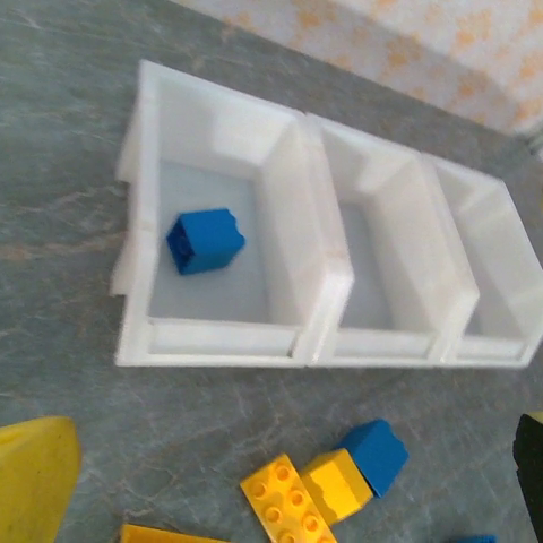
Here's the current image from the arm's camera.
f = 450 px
How far in front of the end effector tip, along its axis, is the yellow brick at <333, 480>?
(1) 31.8 centimeters
(2) 11.6 centimeters
(3) 52.8 centimeters
(4) 19.2 centimeters
2
Given the gripper's current pointing direction, how far ahead of the fingertips is the small blue lego at <205, 240>?
(1) 4.5 centimeters
(2) 9.6 centimeters
(3) 20.1 centimeters
(4) 2.2 centimeters
3
is it lined up with the small blue lego at <205, 240> within 4 centimeters or not
(1) No
(2) Yes
1
How much left-right adjustment before the fingers are lined up with the yellow brick at <333, 480>?
(1) 2.4 centimeters to the left
(2) 2.4 centimeters to the right
2
